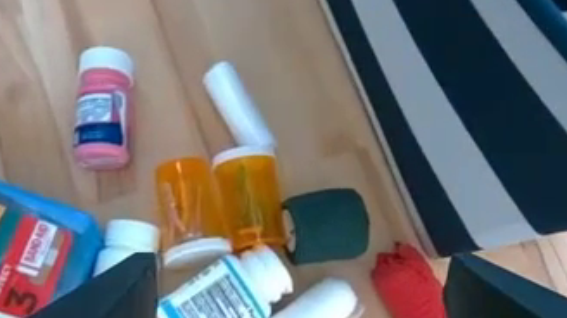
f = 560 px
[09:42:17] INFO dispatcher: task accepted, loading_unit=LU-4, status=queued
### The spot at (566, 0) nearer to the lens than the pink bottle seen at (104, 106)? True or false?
false

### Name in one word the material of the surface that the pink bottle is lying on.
Wood.

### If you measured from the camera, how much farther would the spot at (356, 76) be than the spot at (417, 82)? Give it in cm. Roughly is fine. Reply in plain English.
Depth-wise, the spot at (356, 76) exceeds the spot at (417, 82) by 13 cm.

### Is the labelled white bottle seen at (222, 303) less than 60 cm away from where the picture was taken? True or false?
true

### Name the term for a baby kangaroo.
A joey

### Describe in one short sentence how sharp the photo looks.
The photo looks somewhat soft, with most of the small label text too blurry to read.

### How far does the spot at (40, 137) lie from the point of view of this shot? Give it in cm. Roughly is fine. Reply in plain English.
From the lens, the spot at (40, 137) is about 40 cm away.

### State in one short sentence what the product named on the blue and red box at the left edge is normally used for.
It is normally used to cover and protect small cuts and scrapes.

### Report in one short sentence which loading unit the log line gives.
The loading unit is LU-4.

